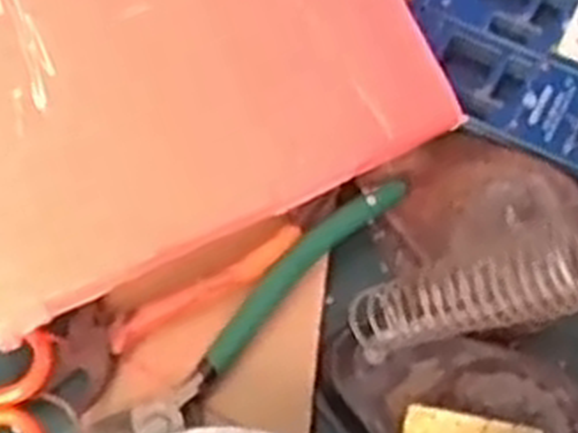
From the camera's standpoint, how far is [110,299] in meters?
0.436

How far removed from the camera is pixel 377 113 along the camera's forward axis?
42.4 centimetres

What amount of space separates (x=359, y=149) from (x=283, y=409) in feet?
0.325

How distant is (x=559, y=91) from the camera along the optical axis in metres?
0.461

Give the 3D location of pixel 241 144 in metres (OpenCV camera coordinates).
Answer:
(-0.017, -0.026, 0.416)

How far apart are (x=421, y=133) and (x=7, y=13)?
155 millimetres

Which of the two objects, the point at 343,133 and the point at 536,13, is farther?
the point at 536,13

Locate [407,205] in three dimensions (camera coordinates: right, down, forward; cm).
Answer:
(4.6, -0.4, 44.0)

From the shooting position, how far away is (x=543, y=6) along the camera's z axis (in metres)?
0.489

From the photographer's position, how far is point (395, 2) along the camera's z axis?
440 millimetres

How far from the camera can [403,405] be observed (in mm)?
403

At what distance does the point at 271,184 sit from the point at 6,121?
0.093 metres

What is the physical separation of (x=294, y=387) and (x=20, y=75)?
0.482 ft

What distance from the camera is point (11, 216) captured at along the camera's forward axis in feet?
1.310

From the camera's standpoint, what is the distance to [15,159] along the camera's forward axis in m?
0.403

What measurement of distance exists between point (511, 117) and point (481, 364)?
10.7cm

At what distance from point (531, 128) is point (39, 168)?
0.190 meters

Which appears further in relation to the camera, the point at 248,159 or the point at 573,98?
the point at 573,98

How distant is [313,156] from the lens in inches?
16.46

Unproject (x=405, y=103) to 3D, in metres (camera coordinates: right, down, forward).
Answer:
(0.044, -0.043, 0.428)
